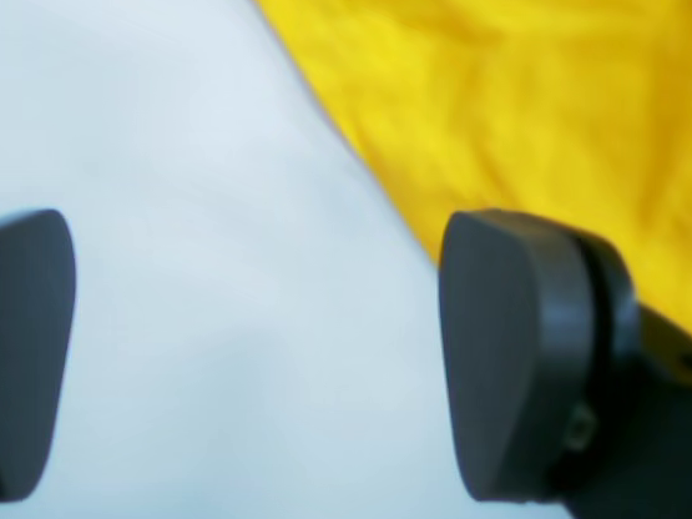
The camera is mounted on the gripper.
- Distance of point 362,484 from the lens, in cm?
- 21.8 centimetres.
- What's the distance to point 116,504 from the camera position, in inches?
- 10.6 inches.
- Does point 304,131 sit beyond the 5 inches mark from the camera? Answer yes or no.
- Yes.
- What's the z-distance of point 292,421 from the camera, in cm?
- 22.4 centimetres.
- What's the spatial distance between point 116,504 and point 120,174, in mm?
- 139 millimetres.
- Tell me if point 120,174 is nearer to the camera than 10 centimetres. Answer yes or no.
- No.
